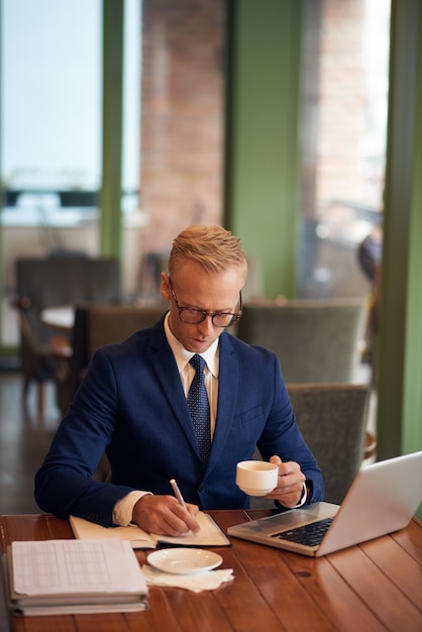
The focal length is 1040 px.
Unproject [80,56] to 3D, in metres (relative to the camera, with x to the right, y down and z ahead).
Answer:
(-1.10, -2.20, 8.79)

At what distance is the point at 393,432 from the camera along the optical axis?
3906 mm

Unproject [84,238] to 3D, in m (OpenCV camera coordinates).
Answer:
(-1.10, -0.67, 9.00)

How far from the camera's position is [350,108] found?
26.0 ft

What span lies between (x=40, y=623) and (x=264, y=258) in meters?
6.22

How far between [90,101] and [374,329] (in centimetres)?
316

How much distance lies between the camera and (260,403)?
2.55m

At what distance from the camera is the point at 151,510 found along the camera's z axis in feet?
7.15

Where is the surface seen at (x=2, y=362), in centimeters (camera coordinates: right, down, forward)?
(-176, 40, 879)

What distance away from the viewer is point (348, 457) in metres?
3.16

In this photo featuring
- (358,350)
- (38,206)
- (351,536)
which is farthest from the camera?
(38,206)

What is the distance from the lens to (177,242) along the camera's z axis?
94.1 inches

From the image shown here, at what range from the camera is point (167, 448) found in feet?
8.02

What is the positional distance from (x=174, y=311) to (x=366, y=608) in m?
0.86

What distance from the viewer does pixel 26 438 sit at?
6.39 metres

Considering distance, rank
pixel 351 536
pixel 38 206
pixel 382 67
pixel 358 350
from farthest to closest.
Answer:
pixel 38 206 > pixel 382 67 > pixel 358 350 > pixel 351 536

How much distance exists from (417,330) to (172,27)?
5758 millimetres

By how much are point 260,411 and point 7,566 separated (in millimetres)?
808

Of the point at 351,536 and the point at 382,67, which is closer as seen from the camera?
the point at 351,536

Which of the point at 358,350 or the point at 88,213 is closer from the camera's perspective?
the point at 358,350

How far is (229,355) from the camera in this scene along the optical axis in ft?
8.36

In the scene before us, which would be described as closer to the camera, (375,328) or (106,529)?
(106,529)

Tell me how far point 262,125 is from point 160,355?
5.28m
